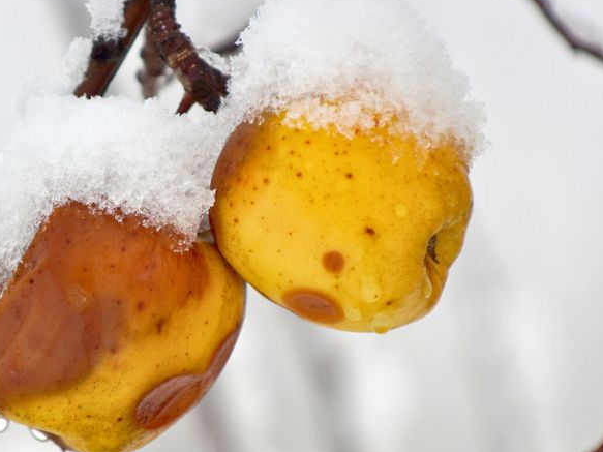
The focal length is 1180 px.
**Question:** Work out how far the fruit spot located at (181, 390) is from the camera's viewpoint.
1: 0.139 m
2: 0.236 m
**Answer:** 2

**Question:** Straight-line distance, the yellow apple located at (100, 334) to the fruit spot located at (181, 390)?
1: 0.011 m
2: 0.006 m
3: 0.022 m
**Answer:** 3

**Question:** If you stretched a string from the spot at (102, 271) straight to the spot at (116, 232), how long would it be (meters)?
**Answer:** 0.008 m

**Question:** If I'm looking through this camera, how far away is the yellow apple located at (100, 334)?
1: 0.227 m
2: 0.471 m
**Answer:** 1

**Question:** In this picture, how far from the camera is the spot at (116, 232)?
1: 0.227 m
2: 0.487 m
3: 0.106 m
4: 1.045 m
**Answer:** 1

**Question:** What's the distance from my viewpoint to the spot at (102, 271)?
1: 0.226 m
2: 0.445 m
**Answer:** 1

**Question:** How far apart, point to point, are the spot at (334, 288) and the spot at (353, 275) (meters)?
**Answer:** 0.004 m

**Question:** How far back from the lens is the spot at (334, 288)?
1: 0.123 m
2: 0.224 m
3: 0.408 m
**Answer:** 2

